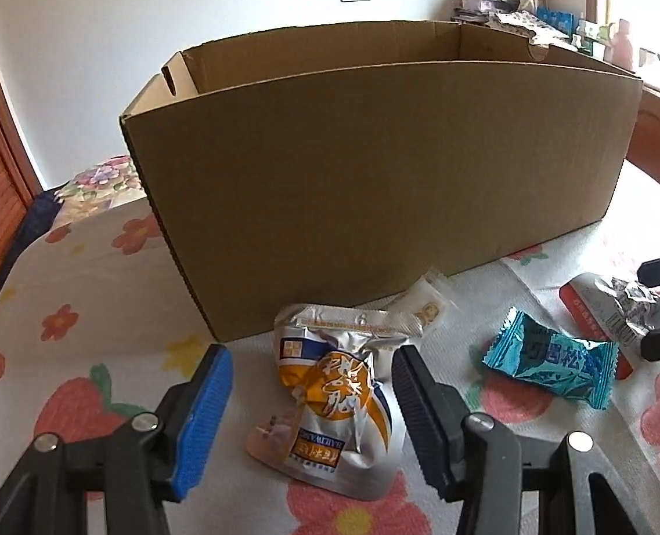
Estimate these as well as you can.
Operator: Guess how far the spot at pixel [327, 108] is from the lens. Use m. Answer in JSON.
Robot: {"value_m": 0.109}
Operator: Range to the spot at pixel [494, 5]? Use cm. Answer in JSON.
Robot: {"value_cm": 136.4}
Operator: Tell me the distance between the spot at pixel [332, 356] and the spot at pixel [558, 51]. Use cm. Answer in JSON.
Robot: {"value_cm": 29.1}
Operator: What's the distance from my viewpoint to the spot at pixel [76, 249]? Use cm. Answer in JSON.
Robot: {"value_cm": 25.2}
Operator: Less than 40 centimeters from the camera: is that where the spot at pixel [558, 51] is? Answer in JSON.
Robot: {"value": true}
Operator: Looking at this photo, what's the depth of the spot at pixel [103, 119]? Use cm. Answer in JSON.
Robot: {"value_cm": 146.4}
